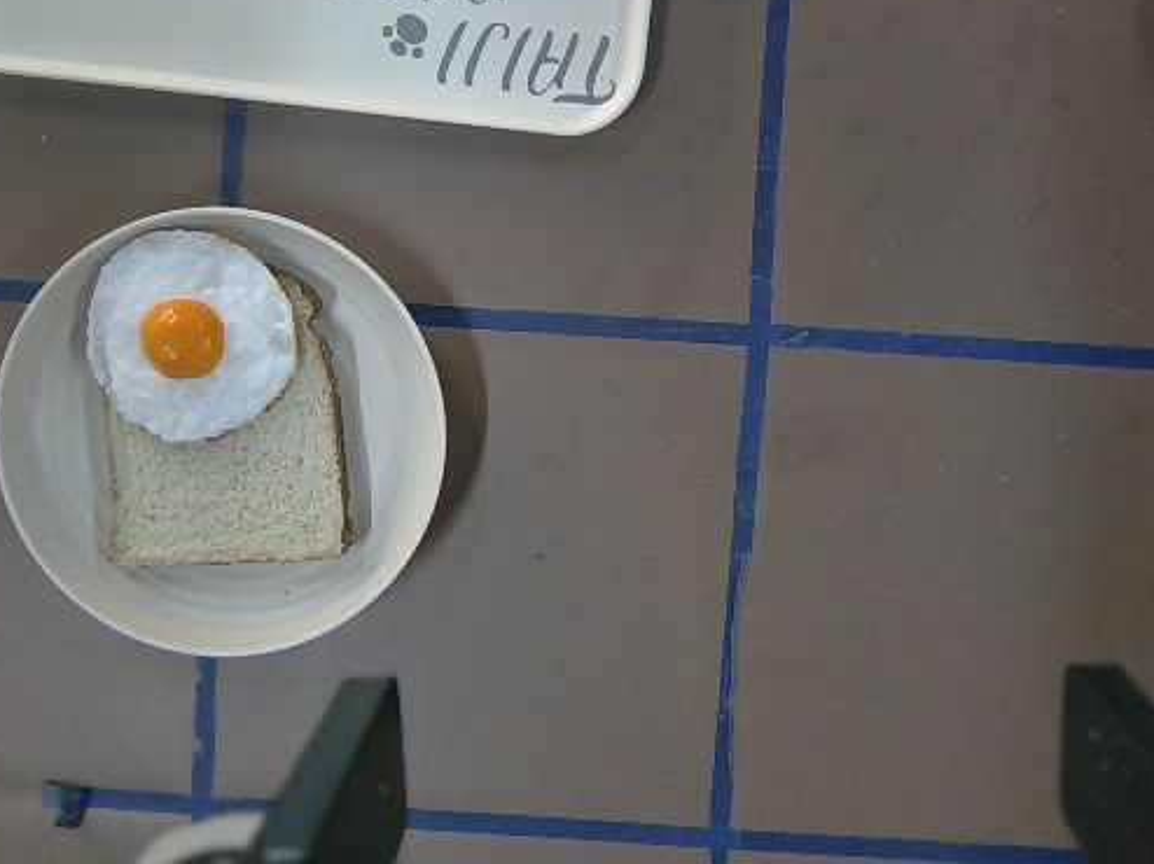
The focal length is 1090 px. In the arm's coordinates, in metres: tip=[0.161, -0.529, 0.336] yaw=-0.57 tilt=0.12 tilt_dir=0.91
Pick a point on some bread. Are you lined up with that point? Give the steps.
Bread: pixel (258, 491)
Where the gripper would land: (667, 433)
Offset right in the image: about -0.183 m
Offset up in the image: about -0.020 m
Image right, in the arm's axes = (cos(yaw), sin(yaw)) = (cos(-0.57), sin(-0.57)) = (0.842, -0.540)
Image up, in the arm's axes = (-sin(yaw), cos(yaw)) = (0.540, 0.842)
Move = offset right * image right + offset up * image up = -0.183 * (0.842, -0.540) + (-0.020) * (0.540, 0.842) = (-0.165, 0.082) m
New position = tip + move = (0.161, -0.529) + (-0.165, 0.082) = (-0.004, -0.447) m
Length of the move = sqrt((-0.165)^2 + 0.082^2) = 0.184 m
Lined up (within 0.02 m)? 0.184 >= 0.02, so no
